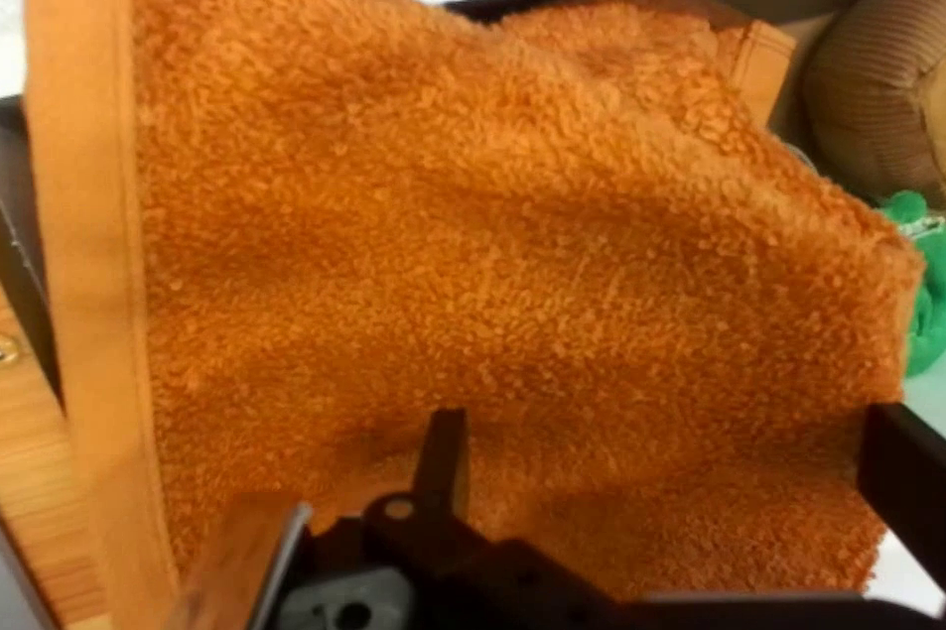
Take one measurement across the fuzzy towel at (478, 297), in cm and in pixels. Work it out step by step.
Actual size ≈ 14.7 cm
Endpoints: (146, 294), (912, 302)
Size in pixels = √((912 - 146)² + (302 - 294)²) = 766 px
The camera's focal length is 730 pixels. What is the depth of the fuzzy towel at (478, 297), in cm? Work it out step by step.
Distance = focal length × actual size / size in pixels = 730 × 14.7 / 766 = 14.0 cm
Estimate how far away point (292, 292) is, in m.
0.142
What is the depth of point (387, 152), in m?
0.133
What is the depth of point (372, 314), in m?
0.146
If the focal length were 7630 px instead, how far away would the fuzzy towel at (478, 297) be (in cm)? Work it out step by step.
Distance = focal length × actual size / size in pixels = 7630 × 14.7 / 766 = 146.4 cm
